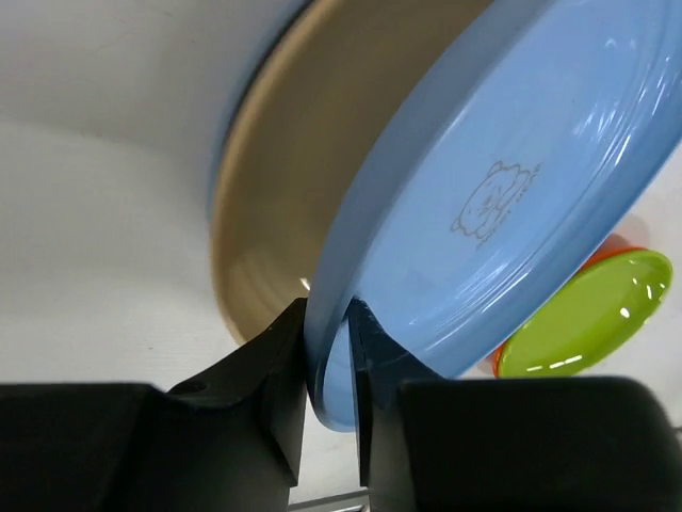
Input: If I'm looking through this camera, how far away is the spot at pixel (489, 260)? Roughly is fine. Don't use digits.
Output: two hundred three millimetres
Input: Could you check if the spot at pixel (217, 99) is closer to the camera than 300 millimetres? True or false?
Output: true
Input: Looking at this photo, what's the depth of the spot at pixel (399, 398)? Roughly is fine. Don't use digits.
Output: thirty-nine millimetres
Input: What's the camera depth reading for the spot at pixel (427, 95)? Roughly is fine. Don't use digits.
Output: ninety millimetres
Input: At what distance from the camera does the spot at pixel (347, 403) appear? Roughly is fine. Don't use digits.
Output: one hundred sixty millimetres
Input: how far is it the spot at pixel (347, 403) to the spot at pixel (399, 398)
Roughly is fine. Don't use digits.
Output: one hundred twenty-eight millimetres
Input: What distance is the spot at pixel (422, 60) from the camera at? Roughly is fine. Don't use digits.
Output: one hundred sixty-three millimetres
